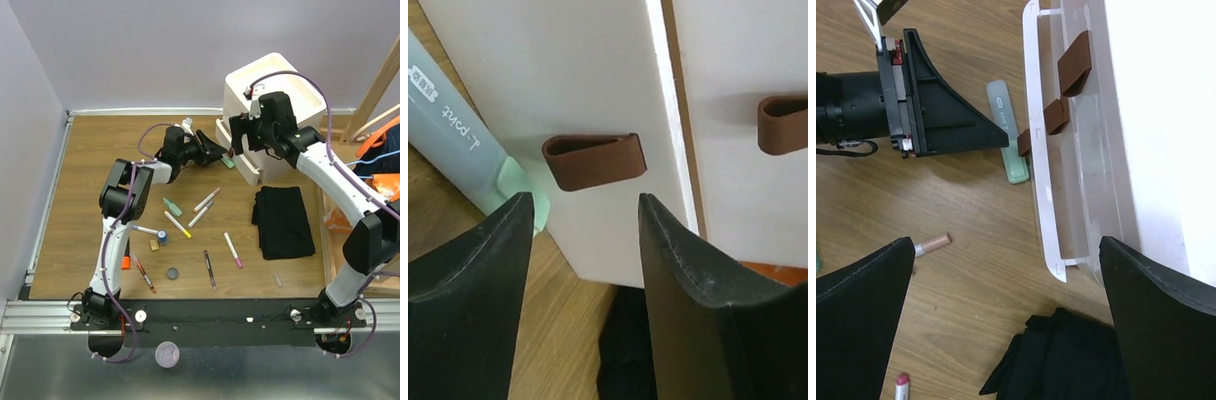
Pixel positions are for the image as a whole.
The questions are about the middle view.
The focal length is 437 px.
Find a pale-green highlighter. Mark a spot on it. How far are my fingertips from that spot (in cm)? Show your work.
Where the fingertips would meet: at (584, 202), depth ≈ 14.9 cm
Pale-green highlighter: at (411, 98), depth ≈ 12.3 cm
Forward = object depth - fingertip depth = 12.3 - 14.9 = -2.6 cm
Right of the fingertips ≈ -4.8 cm
Down from the fingertips ≈ -3.3 cm
Distance = √(forward² + right² + down²) = √((-2.6)² + (-4.8)² + (-3.3)²) = 6.4 cm
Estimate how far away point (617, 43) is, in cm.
13.1
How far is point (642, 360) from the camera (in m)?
0.292
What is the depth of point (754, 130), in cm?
17.4
